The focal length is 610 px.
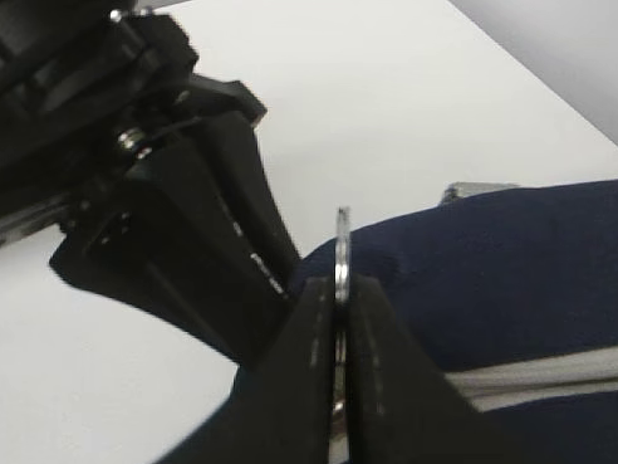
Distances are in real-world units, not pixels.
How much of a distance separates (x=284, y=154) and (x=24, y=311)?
234 millimetres

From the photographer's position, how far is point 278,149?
1.799ft

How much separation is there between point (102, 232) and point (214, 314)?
4.2cm

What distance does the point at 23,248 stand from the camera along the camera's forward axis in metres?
0.49

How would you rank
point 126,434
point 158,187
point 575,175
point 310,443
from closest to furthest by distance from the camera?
point 310,443
point 158,187
point 126,434
point 575,175

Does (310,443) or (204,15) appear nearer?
(310,443)

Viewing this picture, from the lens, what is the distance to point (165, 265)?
0.646 ft

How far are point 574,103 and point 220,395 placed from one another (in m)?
0.44

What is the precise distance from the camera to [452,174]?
512mm

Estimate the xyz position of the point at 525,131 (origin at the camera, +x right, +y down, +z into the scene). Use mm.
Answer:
(195, -90, 540)

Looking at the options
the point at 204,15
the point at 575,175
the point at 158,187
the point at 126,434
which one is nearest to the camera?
the point at 158,187

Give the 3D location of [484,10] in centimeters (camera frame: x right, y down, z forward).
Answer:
(19.7, -24.8, 67.0)

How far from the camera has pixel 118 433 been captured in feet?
1.29

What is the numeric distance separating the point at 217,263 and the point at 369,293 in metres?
0.09

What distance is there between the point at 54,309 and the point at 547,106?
17.68 inches

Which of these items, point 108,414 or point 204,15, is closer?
point 108,414

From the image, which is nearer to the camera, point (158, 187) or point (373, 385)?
point (373, 385)

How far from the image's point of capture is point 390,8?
691 millimetres

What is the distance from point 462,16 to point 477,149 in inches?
8.64

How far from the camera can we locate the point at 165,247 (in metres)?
0.20

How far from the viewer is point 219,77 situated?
62.5 centimetres

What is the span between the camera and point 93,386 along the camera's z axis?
41.4cm

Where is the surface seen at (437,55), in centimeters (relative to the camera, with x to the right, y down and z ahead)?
(13.4, -18.3, 62.5)
